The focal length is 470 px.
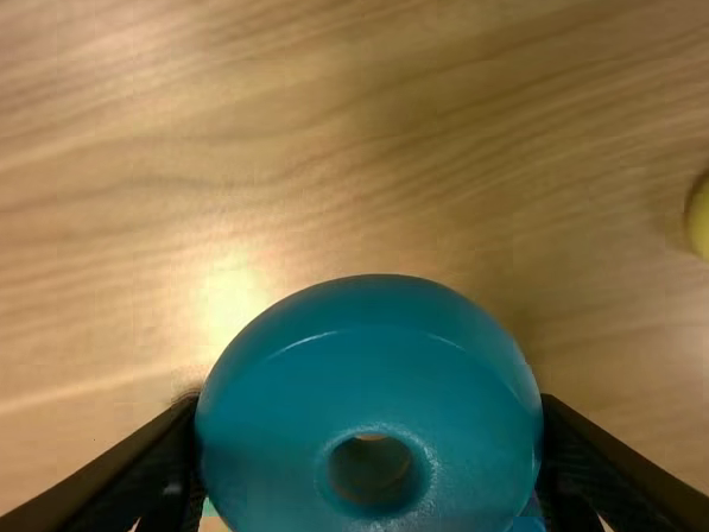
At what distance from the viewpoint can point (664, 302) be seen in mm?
217

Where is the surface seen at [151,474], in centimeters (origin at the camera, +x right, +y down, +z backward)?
(-2.8, 2.9, -6.5)

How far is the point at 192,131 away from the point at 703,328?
25.4 centimetres

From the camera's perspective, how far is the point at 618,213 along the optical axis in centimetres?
20.4

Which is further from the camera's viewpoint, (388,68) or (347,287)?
(388,68)

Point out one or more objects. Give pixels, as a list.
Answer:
- glossy light-blue ring [373,354]

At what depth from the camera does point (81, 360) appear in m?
0.22

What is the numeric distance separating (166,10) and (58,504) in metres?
0.18

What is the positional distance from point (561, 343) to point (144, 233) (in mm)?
200

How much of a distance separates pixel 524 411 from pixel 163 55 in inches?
7.31

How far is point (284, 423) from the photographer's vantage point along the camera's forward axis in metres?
0.07

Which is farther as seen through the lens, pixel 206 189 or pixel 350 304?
pixel 206 189

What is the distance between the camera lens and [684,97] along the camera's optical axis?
0.625 ft

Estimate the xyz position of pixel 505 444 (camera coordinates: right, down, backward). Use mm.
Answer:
(24, 29, -73)

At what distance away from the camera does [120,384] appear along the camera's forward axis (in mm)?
226

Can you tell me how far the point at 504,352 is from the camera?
0.246 feet

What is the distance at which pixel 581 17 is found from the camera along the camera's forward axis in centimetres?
18.2

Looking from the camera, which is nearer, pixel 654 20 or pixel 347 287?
pixel 347 287
